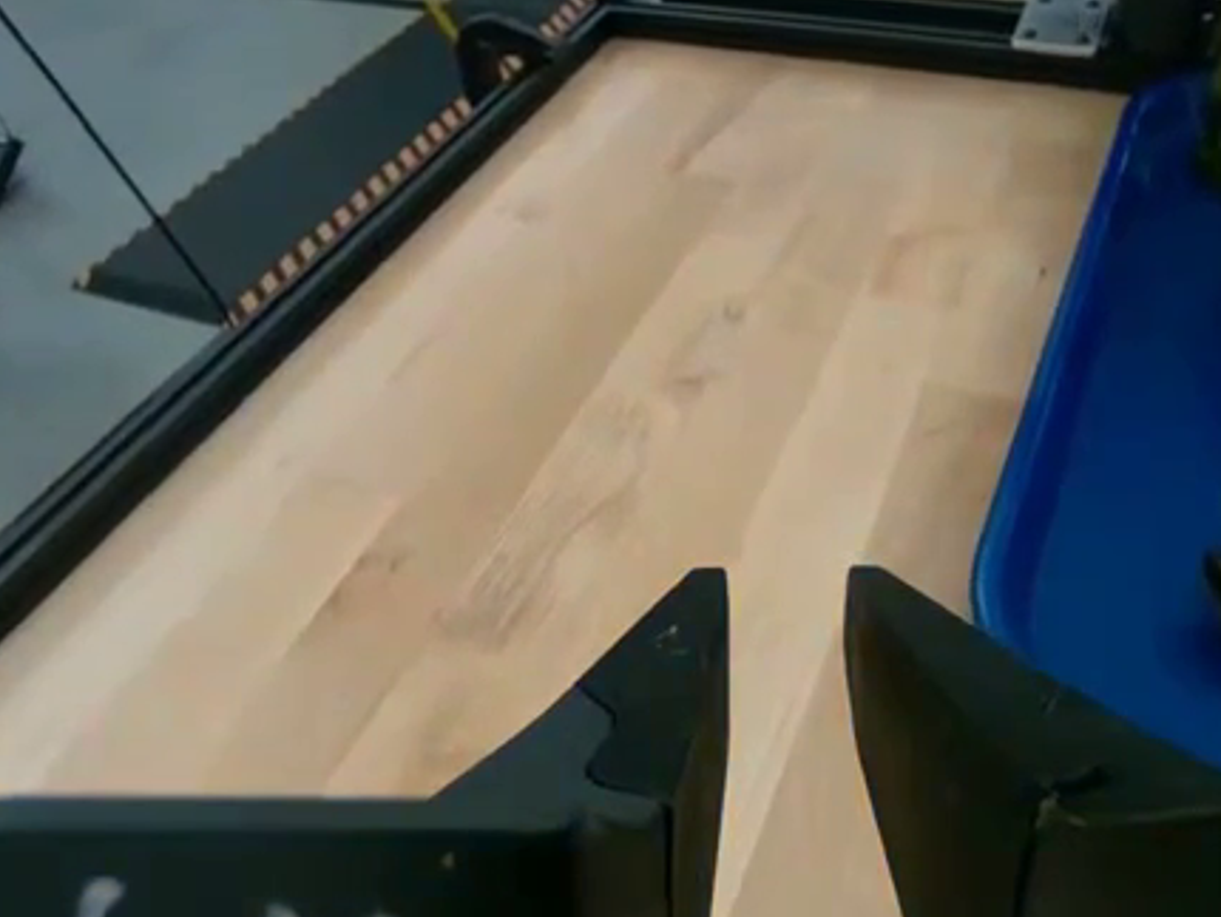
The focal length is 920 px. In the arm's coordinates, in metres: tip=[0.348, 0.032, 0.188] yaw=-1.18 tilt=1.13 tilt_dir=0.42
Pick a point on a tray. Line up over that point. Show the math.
Tray: pixel (1179, 407)
Going straight down, the gripper lands: below the image
Gap right in the image ≈ 0.178 m
Gap up in the image ≈ 0.222 m
Image right, in the arm's axes = (cos(yaw), sin(yaw)) = (cos(-1.18), sin(-1.18)) = (0.381, -0.925)
Image up, in the arm's axes = (-sin(yaw), cos(yaw)) = (0.925, 0.381)
Move = gap right · image right + gap up · image up = 0.178 · (0.381, -0.925) + 0.222 · (0.925, 0.381) = (0.273, -0.080) m
Goal = tip + move = (0.348, 0.032) + (0.273, -0.080) = (0.621, -0.048) m
Length of the move = √(0.273² + (-0.080)²) = 0.284 m
Lined up before the move (within 0.02 m)? 0.284 ≥ 0.02, so no
